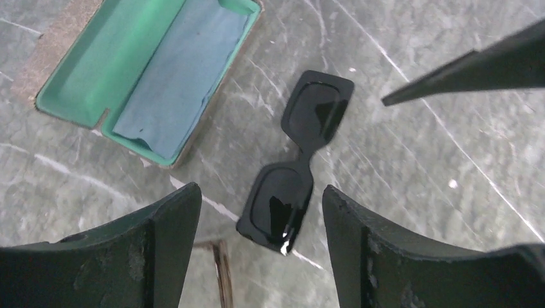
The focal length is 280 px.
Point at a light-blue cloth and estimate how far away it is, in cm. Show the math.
Location: (177, 86)
Edges: (151, 58), (212, 91)
Size in pixels = sqrt((212 - 151)^2 + (91 - 58)^2) = 69 px
True size ≈ 5.8 cm
Distance from the camera = focal length * true size / size in pixels = 280 * 5.8 / 69 = 23.5 cm
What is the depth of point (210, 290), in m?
0.22
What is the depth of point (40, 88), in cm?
14.9
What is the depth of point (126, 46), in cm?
21.0
